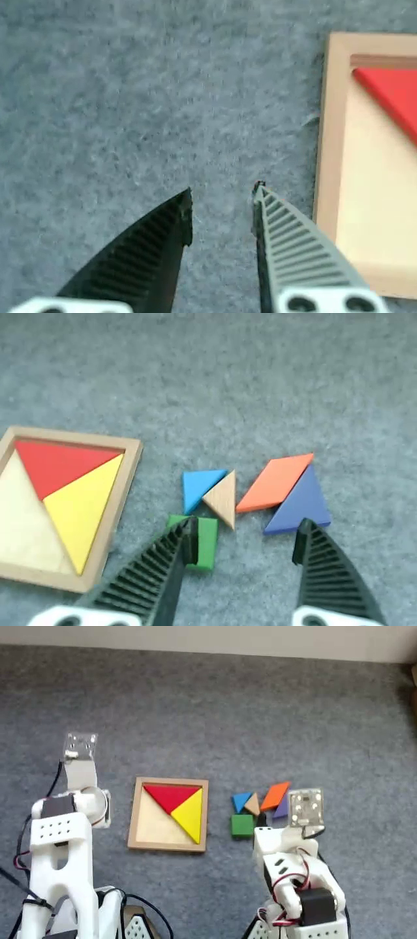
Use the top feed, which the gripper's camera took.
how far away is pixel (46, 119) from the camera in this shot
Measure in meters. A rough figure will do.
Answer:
0.18 meters.
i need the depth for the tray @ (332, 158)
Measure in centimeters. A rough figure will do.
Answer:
16 centimeters.
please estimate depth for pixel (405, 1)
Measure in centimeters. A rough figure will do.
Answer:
16 centimeters.
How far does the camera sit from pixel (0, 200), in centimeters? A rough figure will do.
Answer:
18 centimeters.
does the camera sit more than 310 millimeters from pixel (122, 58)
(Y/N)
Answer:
N.
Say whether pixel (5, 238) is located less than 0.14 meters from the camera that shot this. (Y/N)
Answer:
N.
